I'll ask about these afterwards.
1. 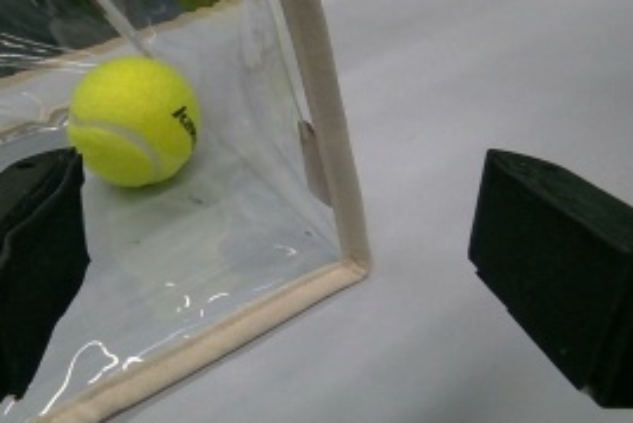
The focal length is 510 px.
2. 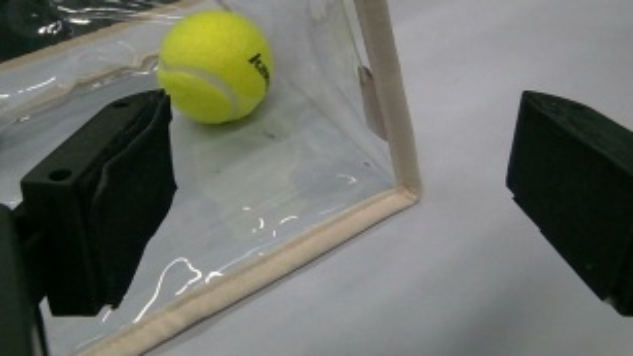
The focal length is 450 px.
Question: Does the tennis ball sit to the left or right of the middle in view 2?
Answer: left

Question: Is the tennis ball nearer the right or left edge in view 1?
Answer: left

